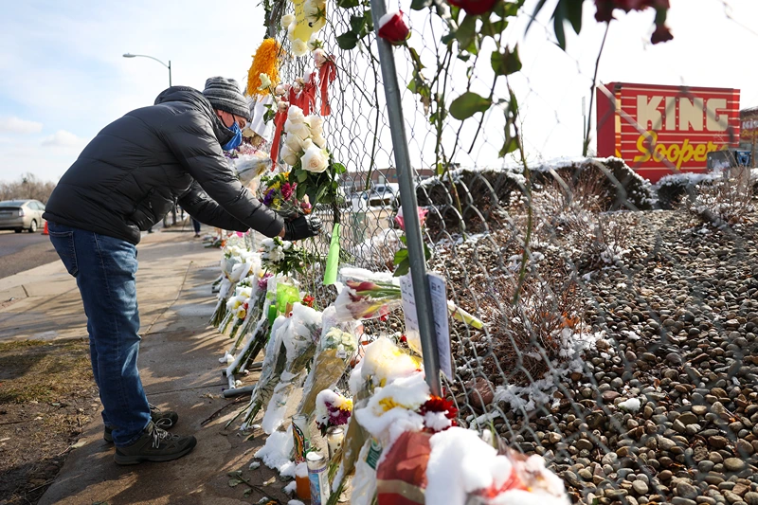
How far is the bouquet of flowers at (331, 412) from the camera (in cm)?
177.2
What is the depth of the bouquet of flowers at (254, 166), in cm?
334.2
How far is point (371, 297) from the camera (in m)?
1.589
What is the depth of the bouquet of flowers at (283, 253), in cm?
310.9
